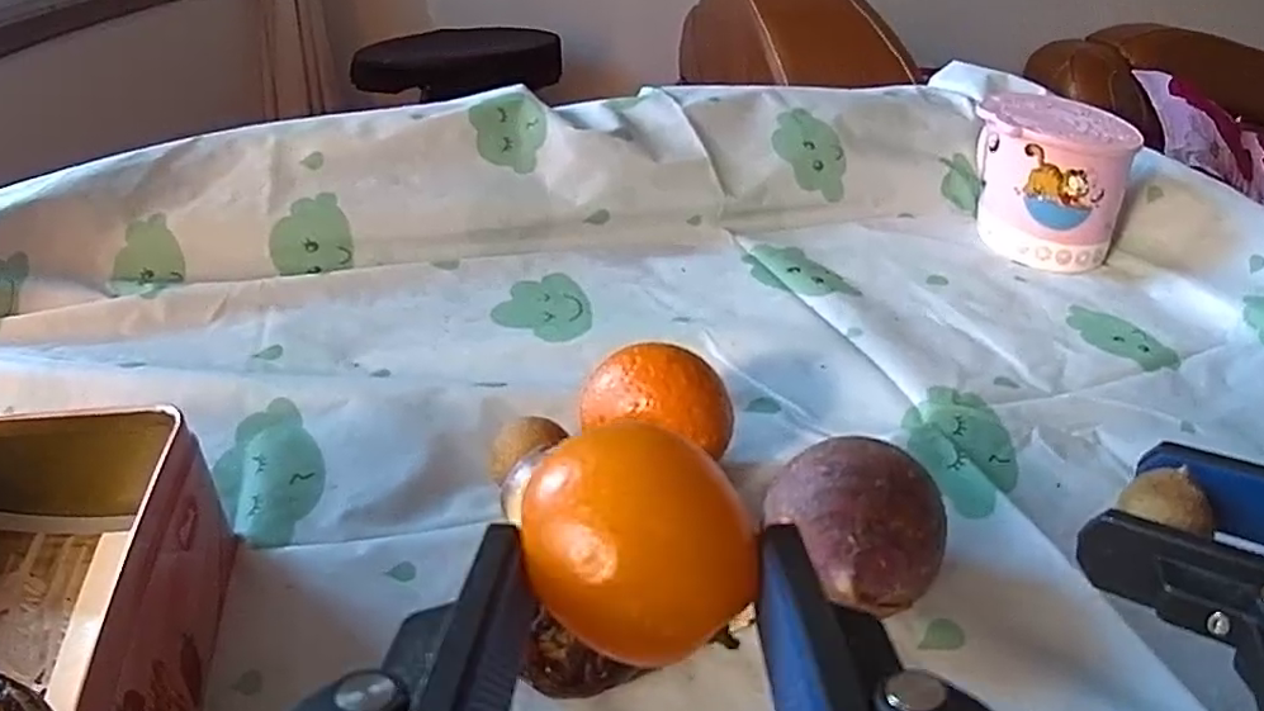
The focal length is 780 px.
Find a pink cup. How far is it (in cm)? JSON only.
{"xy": [1054, 160], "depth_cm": 36.5}
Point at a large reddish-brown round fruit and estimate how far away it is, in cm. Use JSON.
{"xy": [864, 510], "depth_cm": 17.5}
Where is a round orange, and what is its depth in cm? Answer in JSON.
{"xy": [638, 538], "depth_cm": 10.4}
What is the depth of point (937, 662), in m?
0.18
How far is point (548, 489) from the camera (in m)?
0.11
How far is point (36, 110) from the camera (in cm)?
110.9
